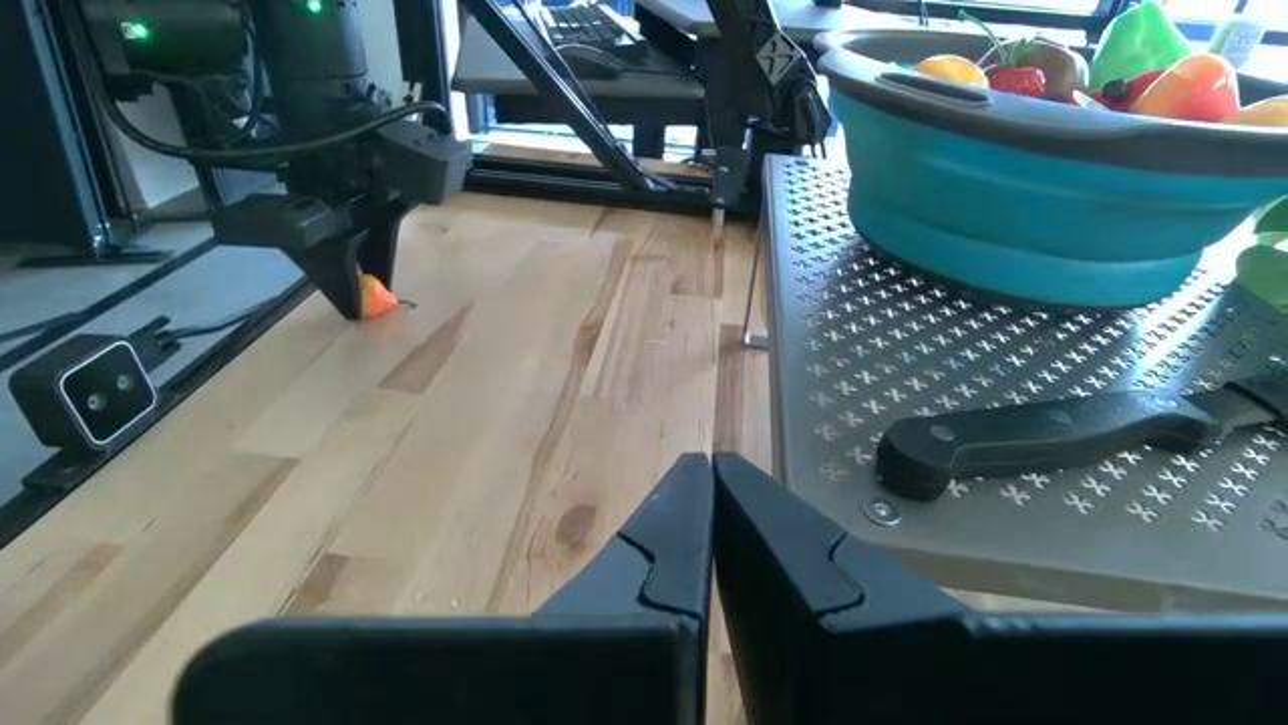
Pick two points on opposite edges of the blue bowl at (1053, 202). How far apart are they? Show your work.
Real size ≈ 13.7 cm
Opposite edges: (839, 120), (1222, 238)
Size in the image = √((1222 − 839)² + (238 − 120)²) = 401 px
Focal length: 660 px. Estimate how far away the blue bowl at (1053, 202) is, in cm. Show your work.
Distance from the camera = focal length × real size / size in the image = 660 × 13.7 / 401 = 22.5 cm
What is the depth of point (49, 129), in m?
2.00
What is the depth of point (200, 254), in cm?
231.8
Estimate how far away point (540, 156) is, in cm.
75.5
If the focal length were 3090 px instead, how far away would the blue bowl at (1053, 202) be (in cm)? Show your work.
Distance from the camera = focal length × real size / size in the image = 3090 × 13.7 / 401 = 105.6 cm
